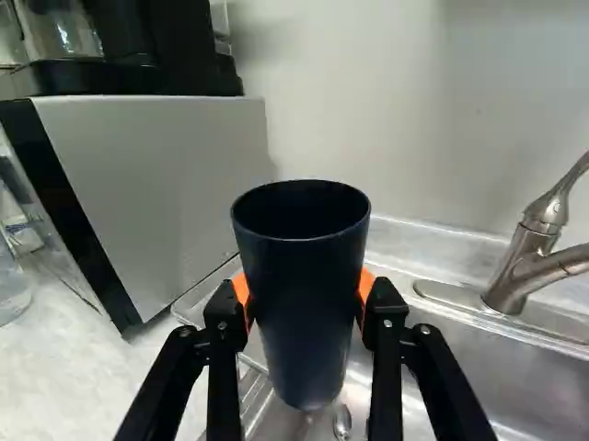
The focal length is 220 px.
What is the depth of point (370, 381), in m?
0.45
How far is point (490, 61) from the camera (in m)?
0.32
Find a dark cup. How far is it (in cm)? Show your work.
Position in the image: (301, 230)
Edge pixels: (275, 389), (305, 180)
Size in pixels = √((305 − 275)² + (389 − 180)²) = 211 px
Actual size ≈ 14.1 cm
Distance from the camera = focal length × actual size / size in pixels = 220 × 14.1 / 211 = 14.7 cm
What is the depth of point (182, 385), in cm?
10.8
